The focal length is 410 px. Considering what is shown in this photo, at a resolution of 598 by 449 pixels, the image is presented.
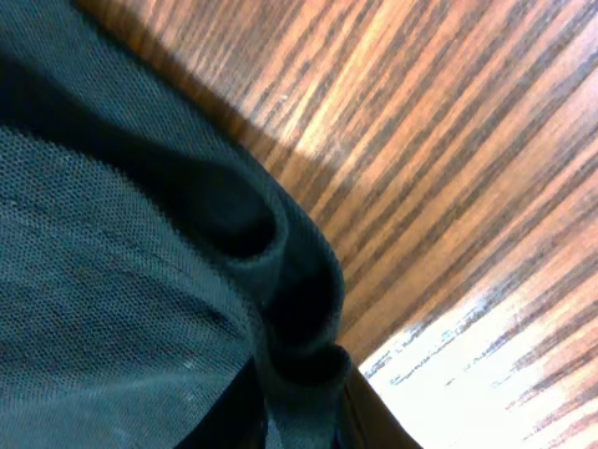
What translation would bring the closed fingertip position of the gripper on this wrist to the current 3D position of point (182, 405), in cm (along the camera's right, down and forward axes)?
(-3.1, 1.3, 1.2)

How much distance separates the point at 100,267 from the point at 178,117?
0.131ft

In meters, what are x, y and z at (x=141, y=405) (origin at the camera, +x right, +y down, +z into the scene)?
(-0.043, 0.049, 0.109)

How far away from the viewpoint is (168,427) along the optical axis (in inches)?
4.43

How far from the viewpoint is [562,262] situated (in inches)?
2.95

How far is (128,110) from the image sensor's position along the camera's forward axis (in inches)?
3.11

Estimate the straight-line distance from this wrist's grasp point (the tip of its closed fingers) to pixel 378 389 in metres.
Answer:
0.020

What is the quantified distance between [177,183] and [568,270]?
0.078 m

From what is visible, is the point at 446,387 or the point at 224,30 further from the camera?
the point at 446,387

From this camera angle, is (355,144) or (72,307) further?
(72,307)

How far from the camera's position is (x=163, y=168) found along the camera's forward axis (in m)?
0.084

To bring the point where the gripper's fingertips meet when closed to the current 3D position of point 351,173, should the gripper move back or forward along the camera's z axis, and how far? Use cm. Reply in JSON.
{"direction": "back", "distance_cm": 1.7}

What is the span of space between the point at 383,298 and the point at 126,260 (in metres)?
0.057

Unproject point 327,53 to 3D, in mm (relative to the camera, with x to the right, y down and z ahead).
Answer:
(5, -30, 70)

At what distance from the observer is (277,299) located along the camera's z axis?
0.088 meters

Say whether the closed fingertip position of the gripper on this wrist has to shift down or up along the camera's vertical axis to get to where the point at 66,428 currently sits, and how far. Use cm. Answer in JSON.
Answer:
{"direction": "down", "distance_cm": 2.6}

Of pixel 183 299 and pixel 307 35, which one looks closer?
pixel 307 35

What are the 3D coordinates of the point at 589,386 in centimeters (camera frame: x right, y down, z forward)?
(6.1, 3.4, 8.4)

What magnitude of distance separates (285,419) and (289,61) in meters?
0.063

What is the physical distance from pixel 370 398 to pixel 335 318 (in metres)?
0.021

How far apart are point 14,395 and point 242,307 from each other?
0.241 ft

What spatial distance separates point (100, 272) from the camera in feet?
0.303

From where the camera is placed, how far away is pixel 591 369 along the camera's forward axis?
0.270 ft

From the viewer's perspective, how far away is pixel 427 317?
0.087 metres

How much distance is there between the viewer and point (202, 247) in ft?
0.276
